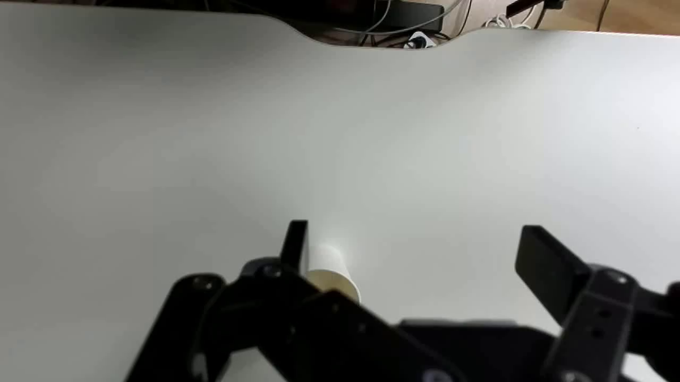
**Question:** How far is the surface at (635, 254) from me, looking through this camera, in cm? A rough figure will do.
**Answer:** 55cm

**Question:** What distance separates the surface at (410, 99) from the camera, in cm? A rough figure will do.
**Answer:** 49cm

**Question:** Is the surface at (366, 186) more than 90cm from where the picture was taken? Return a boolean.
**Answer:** false

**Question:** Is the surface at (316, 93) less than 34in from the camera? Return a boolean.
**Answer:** true

